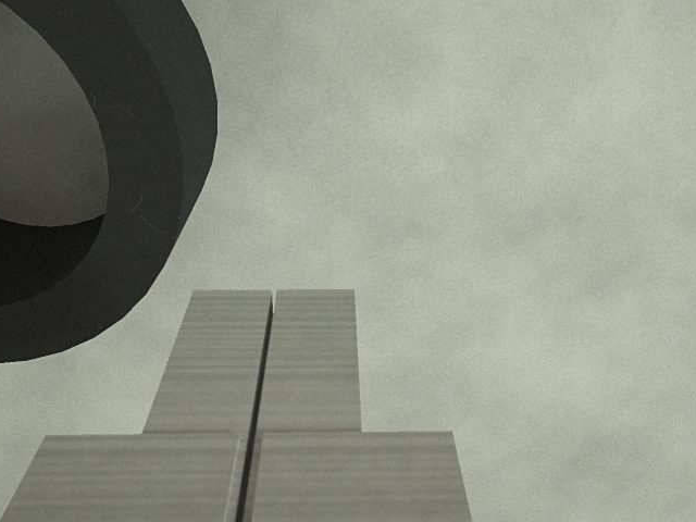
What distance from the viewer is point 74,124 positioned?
0.600 feet

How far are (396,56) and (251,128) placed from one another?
1.79 inches

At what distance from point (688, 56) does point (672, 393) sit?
0.121 m

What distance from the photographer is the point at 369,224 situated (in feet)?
0.653

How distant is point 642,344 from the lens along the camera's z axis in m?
0.222

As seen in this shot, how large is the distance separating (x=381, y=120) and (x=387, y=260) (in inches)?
1.79

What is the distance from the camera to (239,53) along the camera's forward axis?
175mm

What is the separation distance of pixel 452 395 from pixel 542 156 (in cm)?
9.1

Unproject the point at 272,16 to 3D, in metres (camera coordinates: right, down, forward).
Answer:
(-0.020, -0.065, 0.171)

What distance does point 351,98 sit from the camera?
0.181 m

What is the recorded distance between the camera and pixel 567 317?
0.216m

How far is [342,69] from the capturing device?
0.177 m

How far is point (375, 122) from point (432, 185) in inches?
1.03

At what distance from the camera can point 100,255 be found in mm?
148

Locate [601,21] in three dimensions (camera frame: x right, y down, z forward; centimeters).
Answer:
(6.9, -6.5, 17.3)

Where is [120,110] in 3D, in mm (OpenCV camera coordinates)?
(-47, -31, 133)

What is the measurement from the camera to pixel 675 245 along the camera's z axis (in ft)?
0.672
